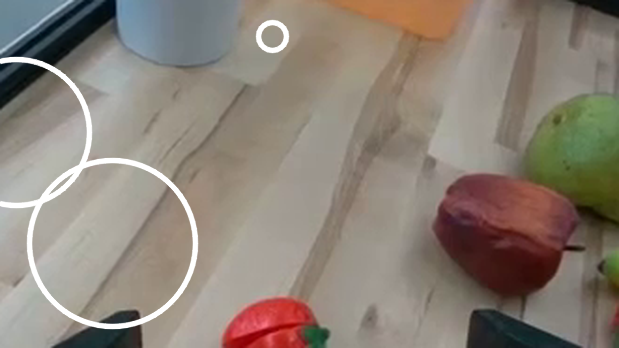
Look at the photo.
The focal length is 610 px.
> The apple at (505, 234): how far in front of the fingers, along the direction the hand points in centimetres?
21.6 centimetres
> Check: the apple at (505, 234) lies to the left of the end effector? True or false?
False
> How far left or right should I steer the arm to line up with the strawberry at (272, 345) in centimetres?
Left by 0.2 centimetres
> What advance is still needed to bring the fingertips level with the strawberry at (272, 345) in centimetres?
15.2 centimetres
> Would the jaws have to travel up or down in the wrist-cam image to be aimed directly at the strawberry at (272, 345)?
Down
